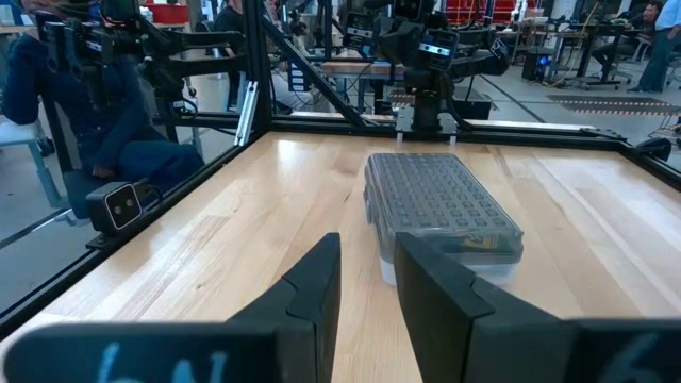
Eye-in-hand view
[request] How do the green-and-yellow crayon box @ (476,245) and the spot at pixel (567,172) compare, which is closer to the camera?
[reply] The green-and-yellow crayon box @ (476,245).
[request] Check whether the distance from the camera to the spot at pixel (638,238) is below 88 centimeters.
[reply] Yes.
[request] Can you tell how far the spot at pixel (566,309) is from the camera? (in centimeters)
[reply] 29.7 centimeters.
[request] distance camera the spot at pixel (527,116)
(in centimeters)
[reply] 360.3 centimeters.
